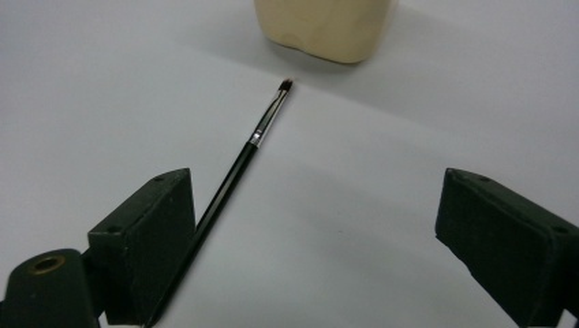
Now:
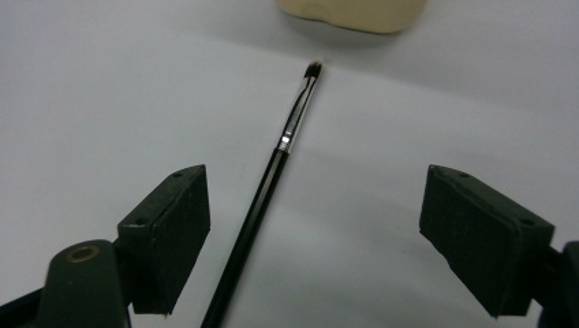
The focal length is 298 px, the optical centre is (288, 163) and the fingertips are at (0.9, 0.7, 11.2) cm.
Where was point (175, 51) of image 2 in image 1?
[175, 59]
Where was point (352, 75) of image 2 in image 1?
[318, 93]
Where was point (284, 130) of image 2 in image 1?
[256, 130]
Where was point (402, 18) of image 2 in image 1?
[358, 51]
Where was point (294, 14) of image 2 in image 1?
[276, 41]
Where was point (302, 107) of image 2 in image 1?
[273, 113]
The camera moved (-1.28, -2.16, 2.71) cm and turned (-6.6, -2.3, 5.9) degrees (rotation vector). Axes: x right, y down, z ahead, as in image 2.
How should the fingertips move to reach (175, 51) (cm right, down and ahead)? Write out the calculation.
In image 1: (175, 59)
Lens distortion: small
Without the rotation = (175, 59) rotated by (6.6, 2.3, -5.9) degrees = (172, 33)
Parallax in y = 33 − 51 = -18 px
Pixels from centre = 33 − 163 = -130 px
Depth = (focal length × move down − pixels from centre × move ahead) / parallax = (298 × (-2.16) − (-130) × 2.71) / (-18) = (-643.68 − (-352.3)) / (-18) = -291.38 / (-18) = 16.2 cm
Right of the camera = (x − centre x) × depth / focal length = (175 − 288) × 16.2 / 298 = -6.1 cm
Down from the camera = (y − centre y) × depth / focal length = (51 − 163) × 16.2 / 298 = -6.1 cm
Offset = (right, down, depth) − fingertips = (-6.1, -6.1, 16.2) − (0.9, 0.7, 11.2) = (-7.0, -6.8, 5.0) cm
Would closing now pinch that exact spot? no
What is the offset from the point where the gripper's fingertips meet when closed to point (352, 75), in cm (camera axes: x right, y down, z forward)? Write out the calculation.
In image 1: (318, 93)
Lens distortion: small
Without the rotation = (318, 93) rotated by (6.6, 2.3, -5.9) degrees = (322, 52)
Parallax in x = 322 − 352 = -30 px
Pixels from centre = 322 − 288 = 34 px
Depth = (focal length × move right − pixels from centre × move ahead) / parallax = (298 × (-1.28) − 34 × 2.71) / (-30) = (-381.44 − 92.14) / (-30) = -473.58 / (-30) = 15.8 cm
Right of the camera = (x − centre x) × depth / focal length = (352 − 288) × 15.8 / 298 = 3.4 cm
Down from the camera = (y − centre y) × depth / focal length = (75 − 163) × 15.8 / 298 = -4.7 cm
Offset = (right, down, depth) − fingertips = (3.4, -4.7, 15.8) − (0.9, 0.7, 11.2) = (2.5, -5.4, 4.6) cm
Would closing now pinch that exact spot? no
